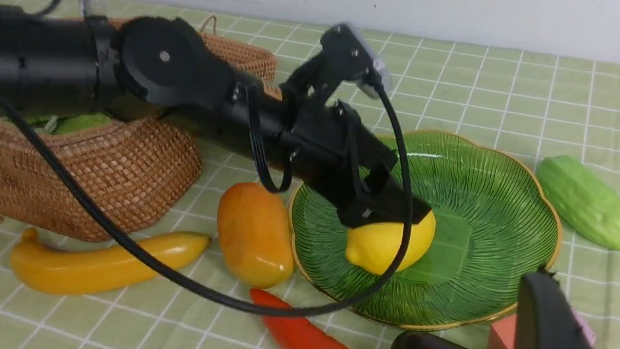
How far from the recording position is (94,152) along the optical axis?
1.760 feet

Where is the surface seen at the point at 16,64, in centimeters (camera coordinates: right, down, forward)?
(-15.6, -5.9, 33.7)

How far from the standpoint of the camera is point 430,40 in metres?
0.866

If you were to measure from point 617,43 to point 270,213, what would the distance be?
53.6 centimetres

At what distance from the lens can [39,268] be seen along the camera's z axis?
1.827 ft

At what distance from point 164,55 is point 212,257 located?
0.883 ft

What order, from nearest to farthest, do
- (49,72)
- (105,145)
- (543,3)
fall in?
(49,72) < (105,145) < (543,3)

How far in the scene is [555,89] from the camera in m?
0.747

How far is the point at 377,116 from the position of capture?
742 millimetres

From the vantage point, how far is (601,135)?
673 millimetres

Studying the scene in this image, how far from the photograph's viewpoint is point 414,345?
0.451 meters

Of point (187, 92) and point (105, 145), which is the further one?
point (105, 145)

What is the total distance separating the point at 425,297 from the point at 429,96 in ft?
1.047

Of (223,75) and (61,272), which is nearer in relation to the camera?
(223,75)

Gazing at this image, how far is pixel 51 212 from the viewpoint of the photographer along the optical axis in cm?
59.7

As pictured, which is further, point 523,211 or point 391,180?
point 523,211

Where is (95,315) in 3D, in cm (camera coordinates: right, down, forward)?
(-19.0, 12.6, 55.8)

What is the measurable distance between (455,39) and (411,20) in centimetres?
7.0

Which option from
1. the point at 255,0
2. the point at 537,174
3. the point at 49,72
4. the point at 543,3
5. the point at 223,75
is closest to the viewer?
the point at 49,72

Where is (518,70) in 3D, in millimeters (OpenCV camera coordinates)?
(283, -142, 789)

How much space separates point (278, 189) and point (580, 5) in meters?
0.546

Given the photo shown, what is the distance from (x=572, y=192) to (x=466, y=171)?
0.108 metres

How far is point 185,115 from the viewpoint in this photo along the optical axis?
38.8cm
